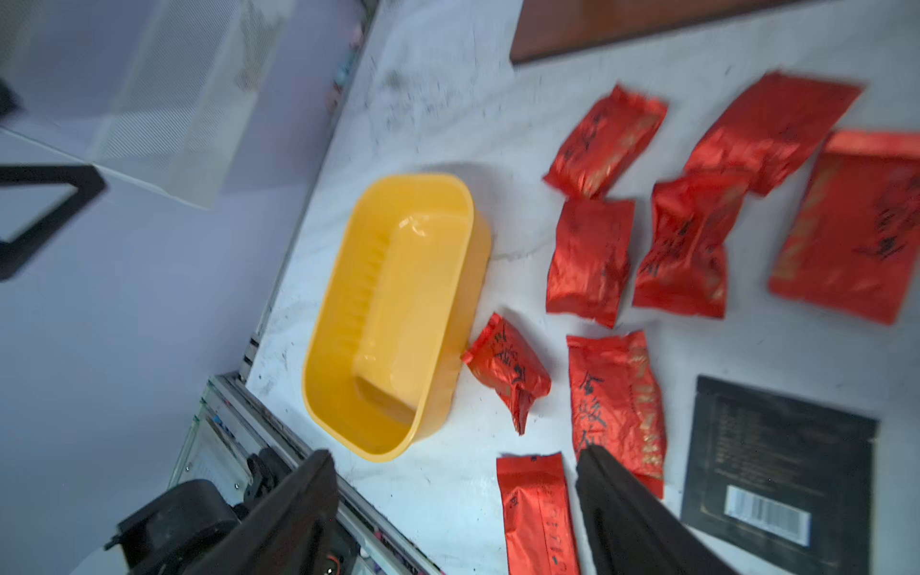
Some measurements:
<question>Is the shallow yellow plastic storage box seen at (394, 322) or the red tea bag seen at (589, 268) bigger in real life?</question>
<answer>the shallow yellow plastic storage box</answer>
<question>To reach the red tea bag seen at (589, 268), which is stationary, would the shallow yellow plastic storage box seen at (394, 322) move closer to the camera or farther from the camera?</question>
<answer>closer</answer>
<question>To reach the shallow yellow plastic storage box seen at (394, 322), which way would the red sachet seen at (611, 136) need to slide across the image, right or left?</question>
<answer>left</answer>
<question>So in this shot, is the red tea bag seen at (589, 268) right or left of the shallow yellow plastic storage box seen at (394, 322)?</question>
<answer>right</answer>
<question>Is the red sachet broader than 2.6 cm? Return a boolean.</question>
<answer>true</answer>
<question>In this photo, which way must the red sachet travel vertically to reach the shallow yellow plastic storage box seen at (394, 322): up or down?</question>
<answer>down</answer>
